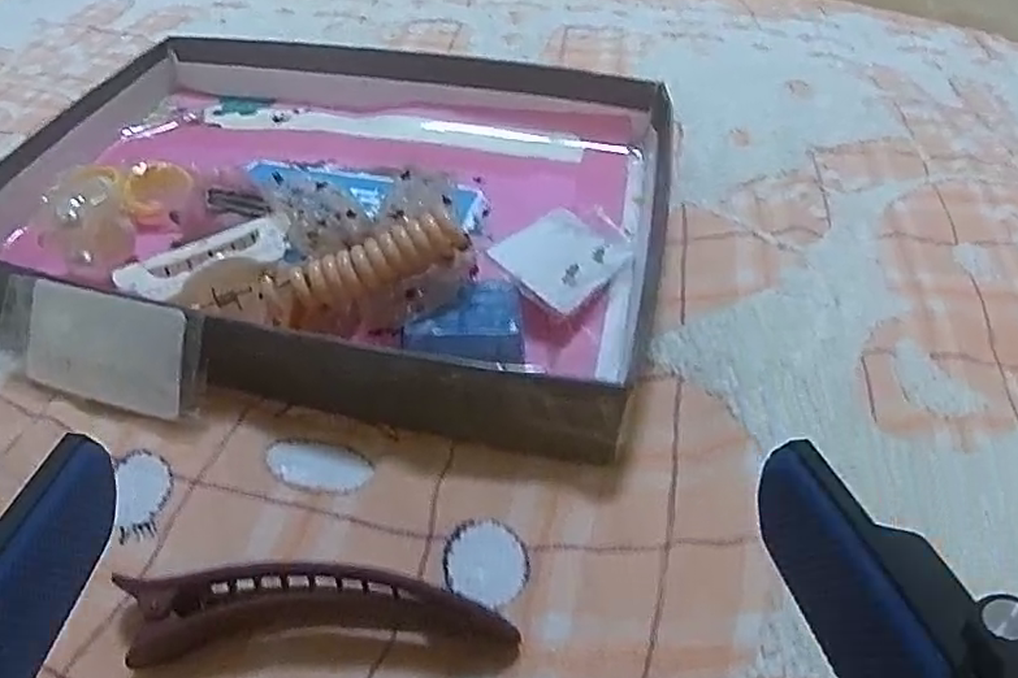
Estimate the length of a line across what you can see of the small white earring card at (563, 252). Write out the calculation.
Real span ≈ 4.1 cm
Endpoints: (533, 221), (600, 292)
Span in pixels = √((600 − 533)² + (292 − 221)²) = 98 px
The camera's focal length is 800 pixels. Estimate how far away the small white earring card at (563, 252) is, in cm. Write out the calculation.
Depth = focal length × real span ÷ span in pixels = 800 × 4.1 ÷ 98 = 33.5 cm
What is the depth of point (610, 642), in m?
0.19
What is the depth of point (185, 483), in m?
0.24
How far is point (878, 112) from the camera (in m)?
0.45
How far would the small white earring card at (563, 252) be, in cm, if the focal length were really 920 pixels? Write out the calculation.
Depth = focal length × real span ÷ span in pixels = 920 × 4.1 ÷ 98 = 38.5 cm
